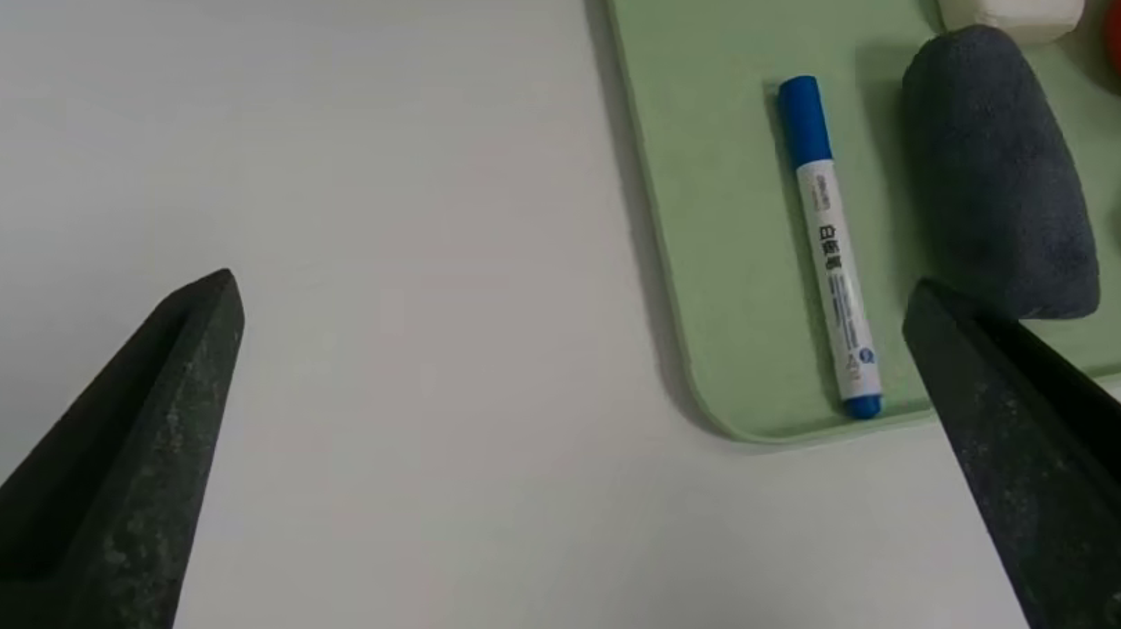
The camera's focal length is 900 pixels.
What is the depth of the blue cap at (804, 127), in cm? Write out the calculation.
Real size ~ 3.7 cm
Endpoints: (794, 77), (811, 161)
Apparent size = sqrt((811 - 794)**2 + (161 - 77)**2) = 86 px
Distance = focal length * real size / apparent size = 900 * 3.7 / 86 = 38.7 cm
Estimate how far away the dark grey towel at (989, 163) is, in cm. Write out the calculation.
Real size ~ 12.2 cm
Endpoints: (954, 32), (1032, 317)
Apparent size = sqrt((1032 - 954)**2 + (317 - 32)**2) = 295 px
Distance = focal length * real size / apparent size = 900 * 12.2 / 295 = 37.2 cm
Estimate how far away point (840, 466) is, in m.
0.365
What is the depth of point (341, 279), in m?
0.342
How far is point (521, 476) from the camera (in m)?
0.340
